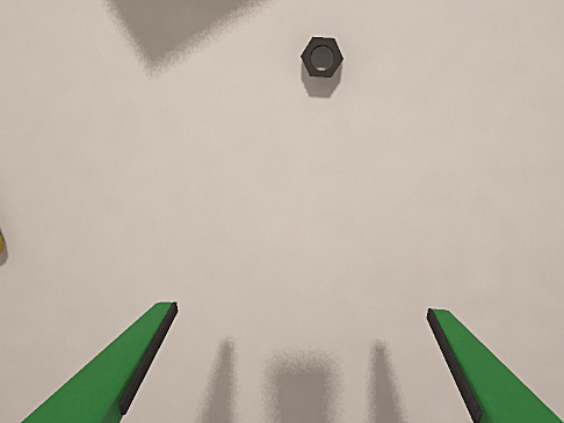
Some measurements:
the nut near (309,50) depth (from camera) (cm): 13
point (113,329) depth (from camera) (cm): 20
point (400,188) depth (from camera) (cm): 16
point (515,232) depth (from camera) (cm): 16
